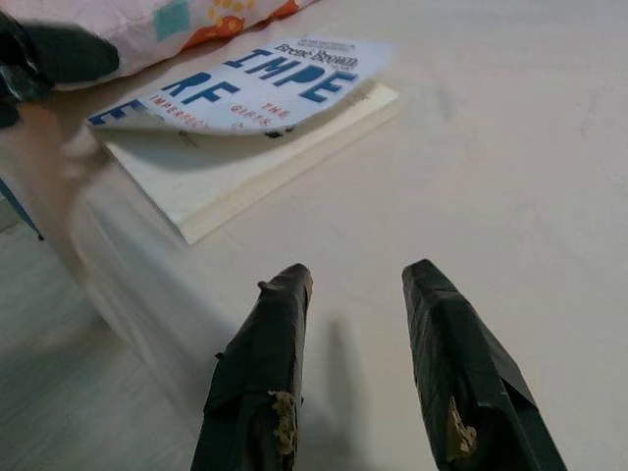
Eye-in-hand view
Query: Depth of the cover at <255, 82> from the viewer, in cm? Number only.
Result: 29.4
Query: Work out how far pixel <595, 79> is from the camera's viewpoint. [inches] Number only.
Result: 13.6
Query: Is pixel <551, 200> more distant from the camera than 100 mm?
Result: yes
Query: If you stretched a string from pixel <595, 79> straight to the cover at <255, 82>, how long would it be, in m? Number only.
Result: 0.293
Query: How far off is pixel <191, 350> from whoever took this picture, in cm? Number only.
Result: 19.3
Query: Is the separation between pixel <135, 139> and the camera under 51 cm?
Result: yes
